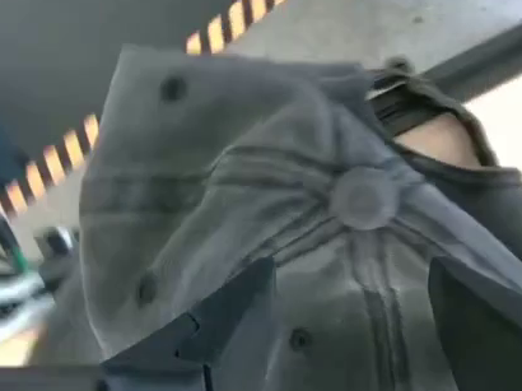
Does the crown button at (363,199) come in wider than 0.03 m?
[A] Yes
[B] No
[B] No
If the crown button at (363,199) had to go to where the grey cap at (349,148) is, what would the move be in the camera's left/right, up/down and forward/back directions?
Left 0.004 m, up 0.016 m, forward 0.006 m
